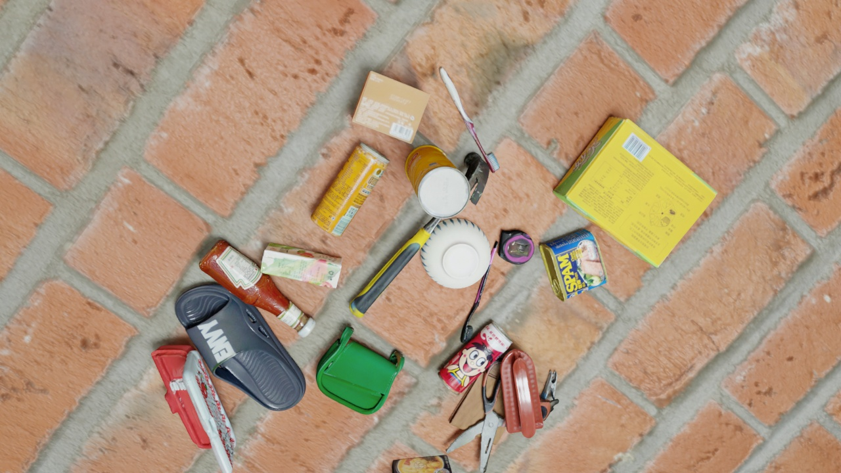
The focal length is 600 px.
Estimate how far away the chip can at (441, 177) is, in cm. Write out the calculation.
Edges: (420, 145), (455, 215)
Real span across the view ≈ 11.2 cm
Span in pixels = sqrt((455 - 420)^2 + (215 - 145)^2) = 78 px
Depth = focal length * real span / span in pixels = 600 * 11.2 / 78 = 86.2 cm
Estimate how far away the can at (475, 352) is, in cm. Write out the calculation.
Edges: (446, 385), (502, 332)
Real span across the view ≈ 13.3 cm
Span in pixels = sqrt((502 - 446)^2 + (385 - 332)^2) = 77 px
Depth = focal length * real span / span in pixels = 600 * 13.3 / 77 = 103.6 cm
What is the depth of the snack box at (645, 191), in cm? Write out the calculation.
Edges: (583, 150), (687, 231)
Real span across the view ≈ 21.7 cm
Span in pixels = sqrt((687 - 583)^2 + (231 - 150)^2) = 132 px
Depth = focal length * real span / span in pixels = 600 * 21.7 / 132 = 98.6 cm
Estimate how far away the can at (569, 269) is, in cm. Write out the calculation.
Edges: (563, 235), (583, 291)
Real span across the view ≈ 10.1 cm
Span in pixels = sqrt((583 - 563)^2 + (291 - 235)^2) = 59 px
Depth = focal length * real span / span in pixels = 600 * 10.1 / 59 = 102.7 cm
